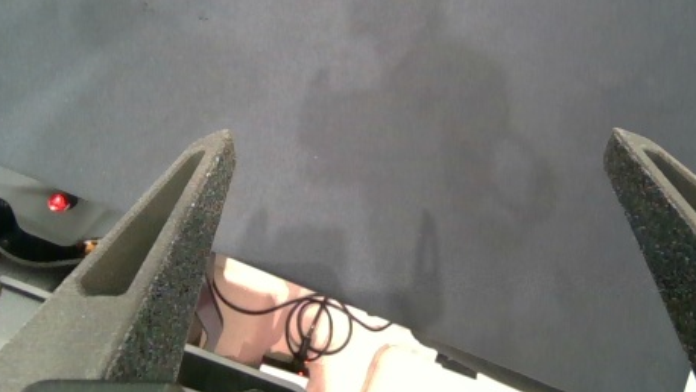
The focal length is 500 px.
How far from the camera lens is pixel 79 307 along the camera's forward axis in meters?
0.077

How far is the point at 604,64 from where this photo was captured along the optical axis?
0.324 metres

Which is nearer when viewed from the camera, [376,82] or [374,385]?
[376,82]

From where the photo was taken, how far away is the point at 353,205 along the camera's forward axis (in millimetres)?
306

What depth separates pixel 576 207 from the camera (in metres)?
0.321

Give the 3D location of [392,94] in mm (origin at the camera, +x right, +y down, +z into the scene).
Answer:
(29, -64, 309)

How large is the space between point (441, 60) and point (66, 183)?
23.7cm

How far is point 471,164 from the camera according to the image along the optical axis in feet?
1.031

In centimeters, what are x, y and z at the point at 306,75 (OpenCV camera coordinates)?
(-2.5, -7.5, 30.4)

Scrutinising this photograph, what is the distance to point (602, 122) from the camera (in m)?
0.323

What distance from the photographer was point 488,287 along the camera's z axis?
1.032 feet

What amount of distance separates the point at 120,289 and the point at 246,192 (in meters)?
0.216

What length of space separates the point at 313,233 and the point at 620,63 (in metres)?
0.239

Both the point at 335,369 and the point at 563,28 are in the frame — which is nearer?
the point at 563,28

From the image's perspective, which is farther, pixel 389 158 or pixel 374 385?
pixel 374 385

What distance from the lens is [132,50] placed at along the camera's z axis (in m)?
0.294

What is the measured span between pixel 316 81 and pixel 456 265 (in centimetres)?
14.5

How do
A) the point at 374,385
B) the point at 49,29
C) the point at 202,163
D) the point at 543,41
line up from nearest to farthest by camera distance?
the point at 202,163, the point at 49,29, the point at 543,41, the point at 374,385

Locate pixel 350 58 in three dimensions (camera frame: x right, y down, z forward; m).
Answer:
(0.002, -0.087, 0.307)

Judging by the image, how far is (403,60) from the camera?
310 millimetres

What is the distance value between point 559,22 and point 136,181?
0.290 meters

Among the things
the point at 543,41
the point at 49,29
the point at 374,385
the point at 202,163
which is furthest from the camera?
the point at 374,385

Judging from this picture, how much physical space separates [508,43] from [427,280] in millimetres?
164
